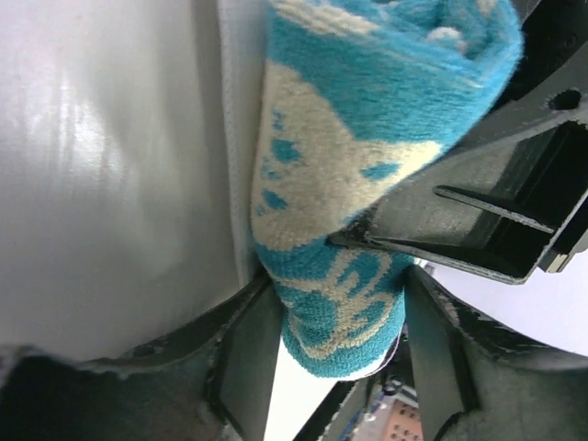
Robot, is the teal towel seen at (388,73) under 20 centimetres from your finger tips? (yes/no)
yes
